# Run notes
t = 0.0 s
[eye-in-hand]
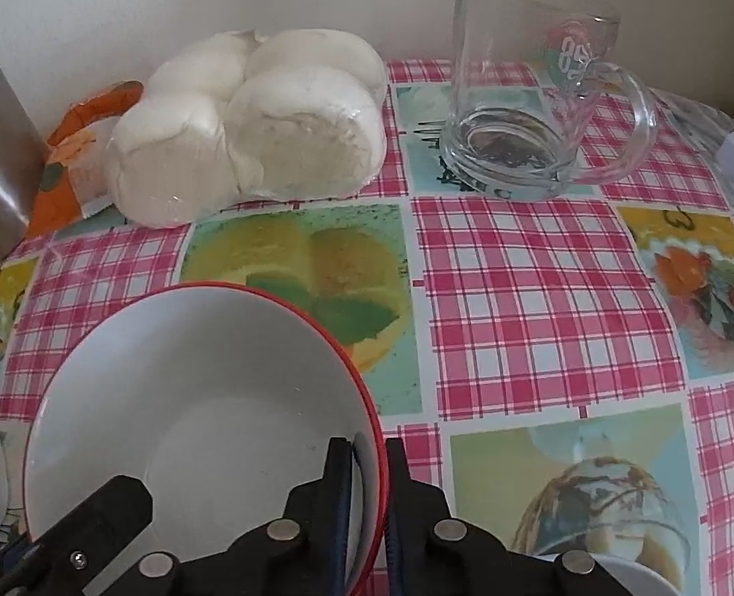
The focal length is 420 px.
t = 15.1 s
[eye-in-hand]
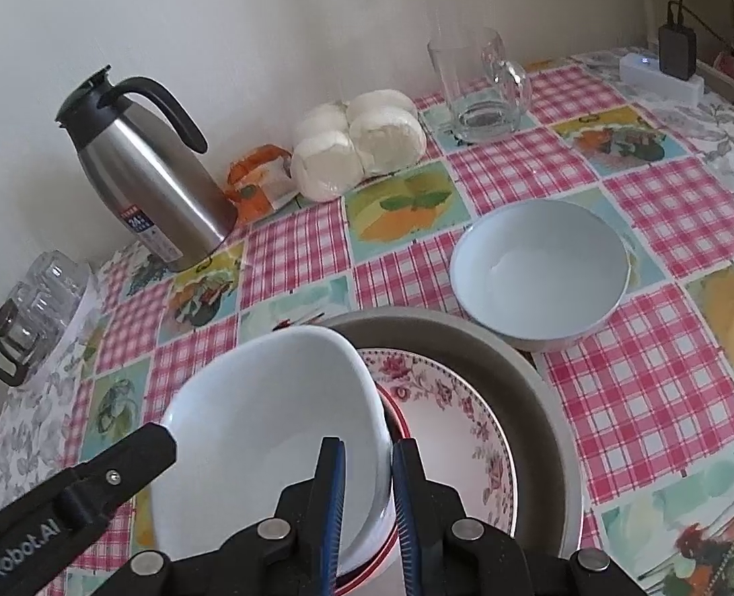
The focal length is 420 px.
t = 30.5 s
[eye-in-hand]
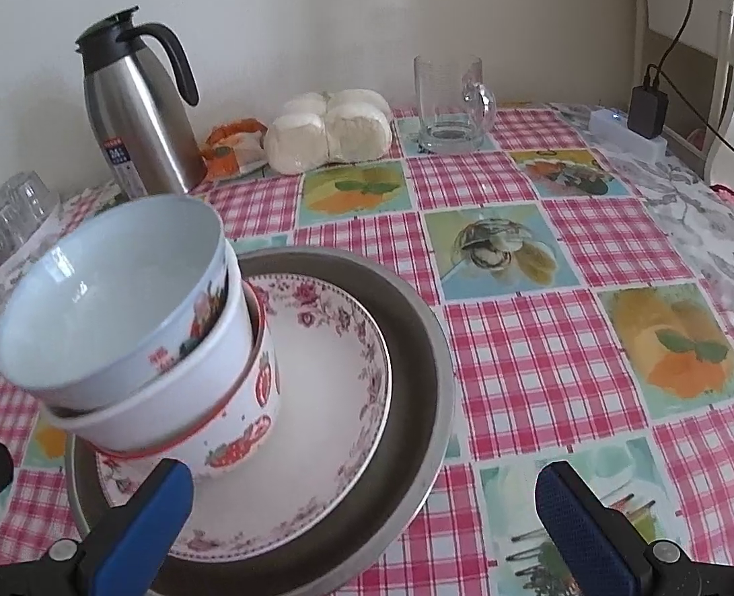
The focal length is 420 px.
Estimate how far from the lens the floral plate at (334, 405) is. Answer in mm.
218 millimetres.
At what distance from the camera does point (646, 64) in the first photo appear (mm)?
324 millimetres.
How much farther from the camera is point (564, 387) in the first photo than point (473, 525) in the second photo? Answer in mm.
83 millimetres.
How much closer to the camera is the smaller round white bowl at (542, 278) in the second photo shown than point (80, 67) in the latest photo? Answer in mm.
245 millimetres.
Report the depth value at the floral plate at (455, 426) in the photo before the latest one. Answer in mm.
210 millimetres.
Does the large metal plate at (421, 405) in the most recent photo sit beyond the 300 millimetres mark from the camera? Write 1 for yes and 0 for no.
0
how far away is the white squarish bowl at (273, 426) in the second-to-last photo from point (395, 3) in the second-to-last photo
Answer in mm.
574 millimetres.
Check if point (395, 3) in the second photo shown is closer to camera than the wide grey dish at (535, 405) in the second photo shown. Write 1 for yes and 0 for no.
0
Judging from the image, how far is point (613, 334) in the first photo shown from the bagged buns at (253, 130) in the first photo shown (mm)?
190 millimetres.
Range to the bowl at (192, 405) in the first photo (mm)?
141 millimetres.
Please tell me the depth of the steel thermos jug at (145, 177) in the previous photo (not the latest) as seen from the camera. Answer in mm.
419 millimetres.
